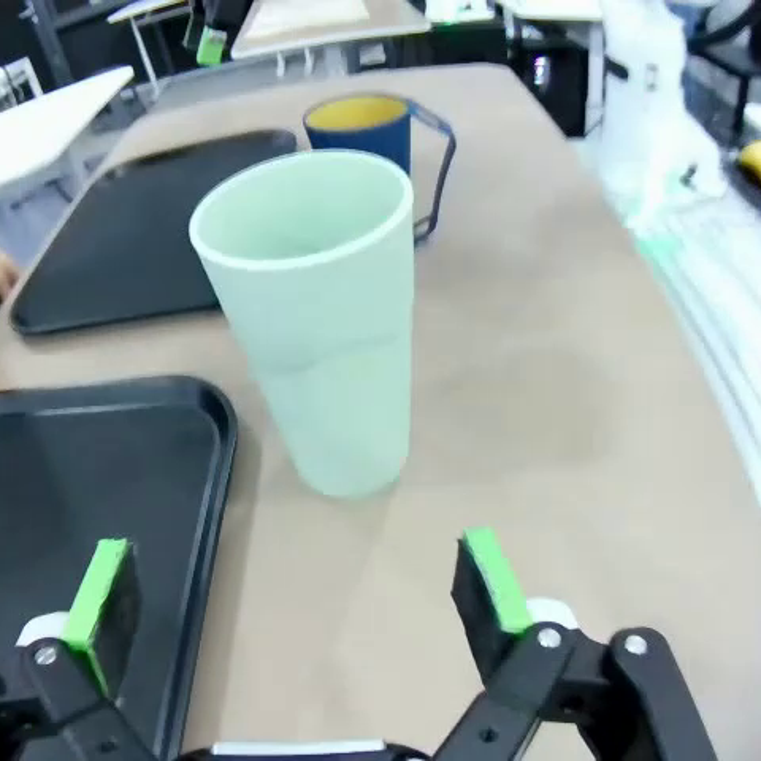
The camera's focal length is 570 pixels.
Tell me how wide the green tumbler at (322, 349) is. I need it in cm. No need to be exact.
7 centimetres.

